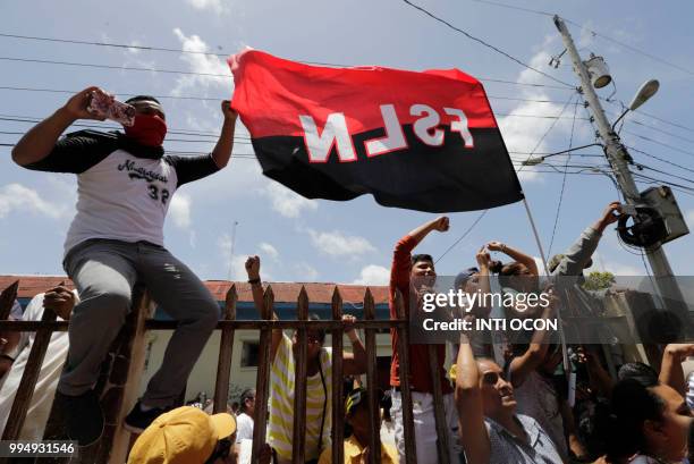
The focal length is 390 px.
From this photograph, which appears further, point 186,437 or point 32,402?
point 32,402

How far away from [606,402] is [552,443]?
394 mm

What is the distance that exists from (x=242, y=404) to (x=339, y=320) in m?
5.12

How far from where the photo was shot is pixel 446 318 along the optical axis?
8.91 feet

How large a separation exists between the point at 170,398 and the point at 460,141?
2914 millimetres

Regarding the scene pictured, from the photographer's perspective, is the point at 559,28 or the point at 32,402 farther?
the point at 559,28

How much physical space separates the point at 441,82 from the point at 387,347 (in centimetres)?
1017

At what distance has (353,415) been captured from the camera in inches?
116

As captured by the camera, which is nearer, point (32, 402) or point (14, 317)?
point (32, 402)

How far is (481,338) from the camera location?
8.98ft

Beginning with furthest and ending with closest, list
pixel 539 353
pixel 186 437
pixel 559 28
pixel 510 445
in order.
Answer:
pixel 559 28, pixel 539 353, pixel 510 445, pixel 186 437

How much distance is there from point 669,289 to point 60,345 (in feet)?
32.1

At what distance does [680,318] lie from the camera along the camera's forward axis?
15.7ft

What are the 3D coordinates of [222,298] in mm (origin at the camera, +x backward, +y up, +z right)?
(-10859, -1870, -3470)

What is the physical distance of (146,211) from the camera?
6.96 feet

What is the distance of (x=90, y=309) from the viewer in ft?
5.38

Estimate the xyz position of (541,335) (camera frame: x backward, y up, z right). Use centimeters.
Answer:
(-259, -69, 129)

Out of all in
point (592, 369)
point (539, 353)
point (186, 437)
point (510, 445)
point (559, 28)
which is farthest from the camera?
point (559, 28)

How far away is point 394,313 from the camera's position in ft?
8.45

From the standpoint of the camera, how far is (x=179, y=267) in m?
2.05

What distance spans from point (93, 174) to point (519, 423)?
2.76 metres

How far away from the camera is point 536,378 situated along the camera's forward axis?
2775 millimetres

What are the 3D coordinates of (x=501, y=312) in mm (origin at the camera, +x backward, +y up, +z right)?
(-3104, -643, 1236)
